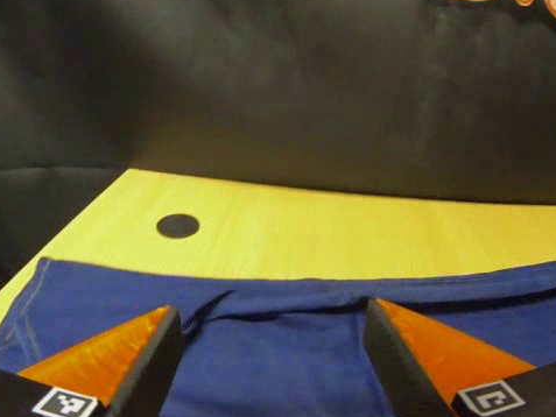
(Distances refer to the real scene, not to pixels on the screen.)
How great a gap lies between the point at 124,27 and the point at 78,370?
0.487 metres

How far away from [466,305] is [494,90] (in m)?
0.316

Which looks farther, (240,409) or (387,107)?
(387,107)

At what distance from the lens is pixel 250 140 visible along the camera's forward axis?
0.518 meters

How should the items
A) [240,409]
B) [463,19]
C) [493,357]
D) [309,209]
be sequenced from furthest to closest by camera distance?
[309,209] > [463,19] > [240,409] > [493,357]

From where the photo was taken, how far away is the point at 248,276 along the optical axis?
15.47 inches

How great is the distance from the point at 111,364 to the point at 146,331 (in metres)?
0.028

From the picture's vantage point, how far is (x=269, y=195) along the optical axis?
53.1 centimetres

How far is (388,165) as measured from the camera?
51.8 centimetres

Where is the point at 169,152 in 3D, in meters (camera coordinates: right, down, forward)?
(-0.166, -0.095, 0.546)

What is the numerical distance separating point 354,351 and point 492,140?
38.2cm

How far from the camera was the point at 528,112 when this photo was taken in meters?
0.427

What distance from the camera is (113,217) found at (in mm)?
460

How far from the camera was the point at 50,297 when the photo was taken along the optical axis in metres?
0.320

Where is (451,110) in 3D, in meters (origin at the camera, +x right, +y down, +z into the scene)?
(0.236, -0.143, 0.447)

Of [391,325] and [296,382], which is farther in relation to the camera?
[296,382]

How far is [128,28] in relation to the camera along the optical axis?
418mm

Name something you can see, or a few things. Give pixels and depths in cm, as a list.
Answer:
- jeans (316, 336): 31.5 cm
- wooden table (340, 242): 44.7 cm
